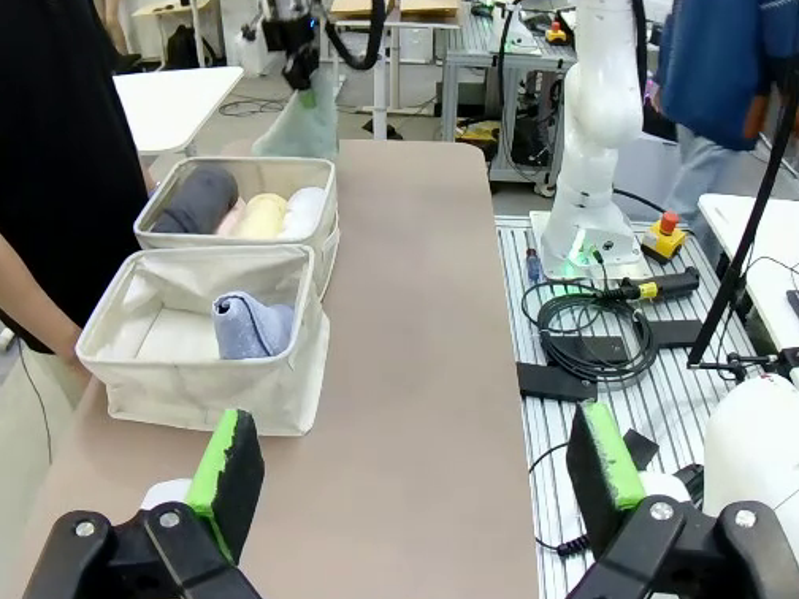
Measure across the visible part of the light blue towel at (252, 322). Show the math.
Physical size: about 6.6 cm
Opposite edges: (252, 297), (252, 357)
Size in the image = 357 - 297 = 60 px
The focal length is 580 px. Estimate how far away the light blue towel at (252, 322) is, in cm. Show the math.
Depth = focal length * physical size / size in the image = 580 * 6.6 / 60 = 63.8 cm
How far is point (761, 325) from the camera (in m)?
1.02
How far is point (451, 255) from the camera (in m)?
0.96
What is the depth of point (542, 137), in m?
2.78
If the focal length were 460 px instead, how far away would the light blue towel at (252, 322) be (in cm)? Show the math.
Depth = focal length * physical size / size in the image = 460 * 6.6 / 60 = 50.6 cm
